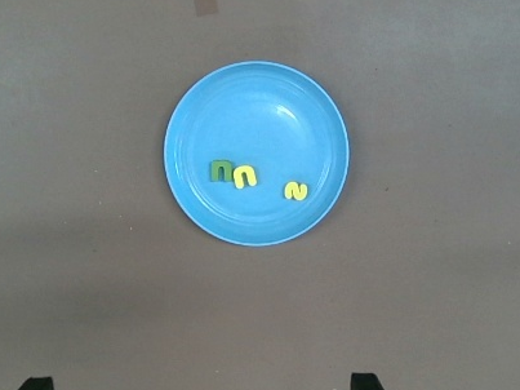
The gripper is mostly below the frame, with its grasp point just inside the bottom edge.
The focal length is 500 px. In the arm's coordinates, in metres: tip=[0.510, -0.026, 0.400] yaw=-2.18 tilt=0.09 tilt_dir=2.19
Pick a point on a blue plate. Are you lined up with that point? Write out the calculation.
Blue plate: pixel (261, 115)
Going straight down, the gripper lands at: (239, 191)
Gap right in the image ≈ 0.026 m
Gap up in the image ≈ 0.084 m
Image right, in the arm's axes = (cos(yaw), sin(yaw)) = (cos(-2.18), sin(-2.18)) = (-0.572, -0.820)
Image up, in the arm's axes = (-sin(yaw), cos(yaw)) = (0.820, -0.572)
Move = gap right × image right + gap up × image up = 0.026 × (-0.572, -0.820) + 0.084 × (0.820, -0.572) = (0.054, -0.069) m
Target = tip + move = (0.510, -0.026) + (0.054, -0.069) = (0.564, -0.095) m
Distance to move = √(0.054² + (-0.069)²) = 0.088 m
Lined up (within 0.02 m)? 0.088 ≥ 0.02, so no
